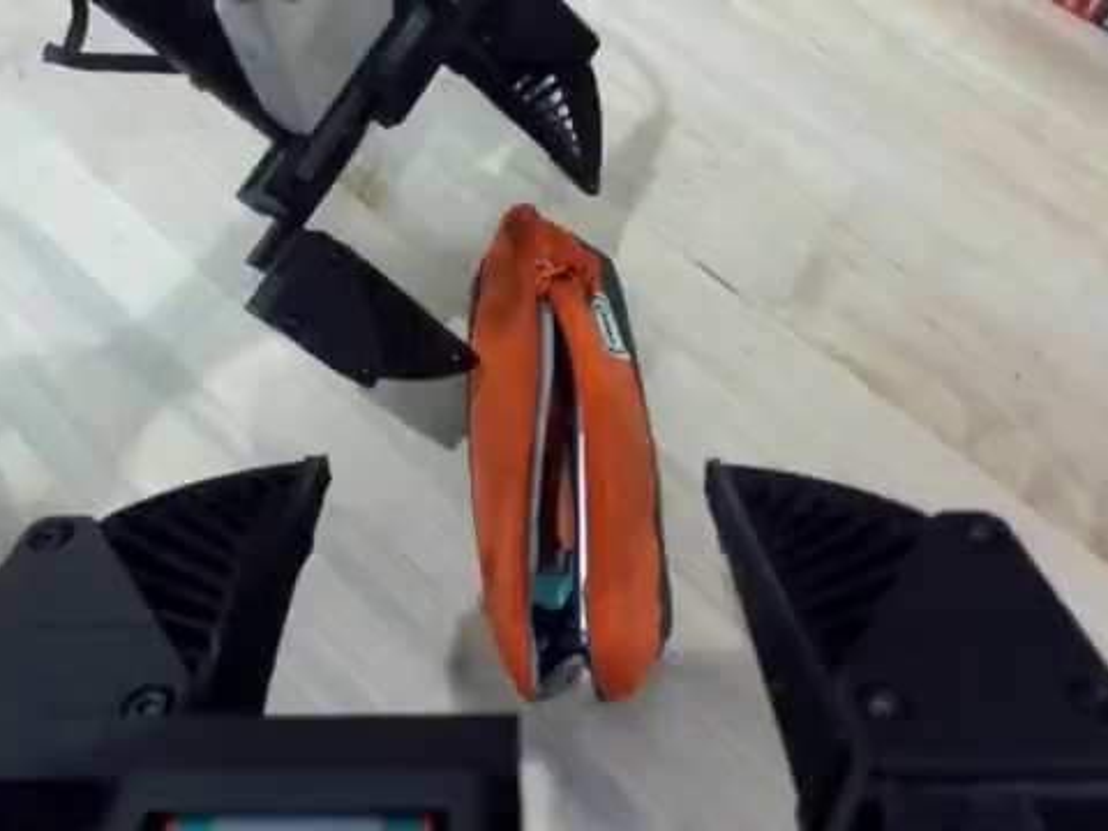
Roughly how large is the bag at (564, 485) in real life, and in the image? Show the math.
Physical size: about 20.5 cm
Endpoints: (538, 216), (583, 668)
Apparent size = sqrt((583 - 538)^2 + (668 - 216)^2) = 454 px
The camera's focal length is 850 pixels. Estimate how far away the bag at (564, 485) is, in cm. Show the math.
Distance = focal length * physical size / apparent size = 850 * 20.5 / 454 = 38.4 cm
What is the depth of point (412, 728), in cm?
10.1
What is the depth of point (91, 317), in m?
0.492
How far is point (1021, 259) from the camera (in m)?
0.435
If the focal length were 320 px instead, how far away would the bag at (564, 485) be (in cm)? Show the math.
Distance = focal length * physical size / apparent size = 320 * 20.5 / 454 = 14.4 cm
